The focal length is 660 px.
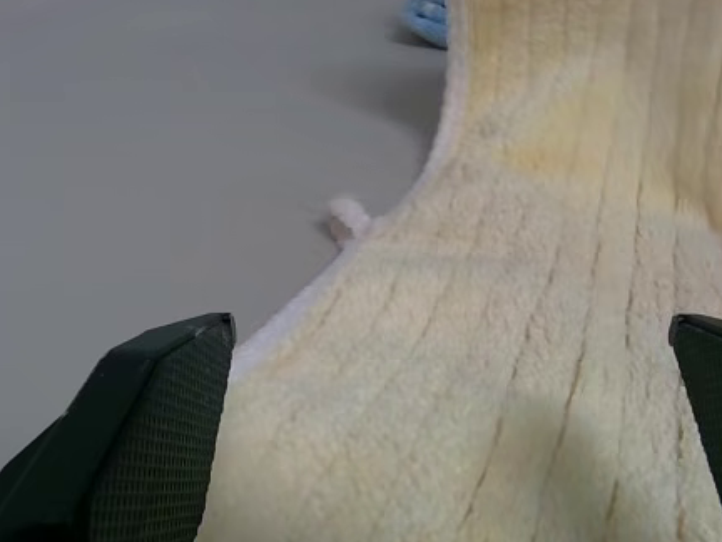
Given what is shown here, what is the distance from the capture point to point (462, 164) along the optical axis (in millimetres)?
243

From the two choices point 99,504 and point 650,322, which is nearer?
point 99,504

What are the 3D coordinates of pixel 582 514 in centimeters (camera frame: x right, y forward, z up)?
(4.0, 11.5, -4.4)

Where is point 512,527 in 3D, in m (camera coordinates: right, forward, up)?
(0.027, 0.113, -0.045)

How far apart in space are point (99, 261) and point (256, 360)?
0.077 m

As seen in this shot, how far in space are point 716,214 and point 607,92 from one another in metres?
0.060

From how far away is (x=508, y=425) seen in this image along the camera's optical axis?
0.131 m

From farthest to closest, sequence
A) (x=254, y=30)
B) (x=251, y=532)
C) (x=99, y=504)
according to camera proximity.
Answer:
1. (x=254, y=30)
2. (x=251, y=532)
3. (x=99, y=504)

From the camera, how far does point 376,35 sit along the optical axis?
0.443m

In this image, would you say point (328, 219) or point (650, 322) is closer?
point (650, 322)

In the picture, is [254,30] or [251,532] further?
[254,30]

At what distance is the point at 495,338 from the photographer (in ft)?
0.509

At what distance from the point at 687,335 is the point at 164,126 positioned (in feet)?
0.804

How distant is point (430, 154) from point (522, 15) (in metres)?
0.064

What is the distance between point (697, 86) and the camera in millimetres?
226

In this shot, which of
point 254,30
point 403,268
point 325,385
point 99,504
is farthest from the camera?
point 254,30

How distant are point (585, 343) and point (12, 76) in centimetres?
31.8

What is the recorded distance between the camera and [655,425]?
0.132 meters

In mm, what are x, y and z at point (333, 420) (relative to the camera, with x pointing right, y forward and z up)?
(-5, 132, -30)

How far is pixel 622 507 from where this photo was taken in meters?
0.116

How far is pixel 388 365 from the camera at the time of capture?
147 millimetres

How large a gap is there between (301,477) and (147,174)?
16.1cm

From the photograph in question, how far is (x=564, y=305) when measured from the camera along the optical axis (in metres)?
0.168
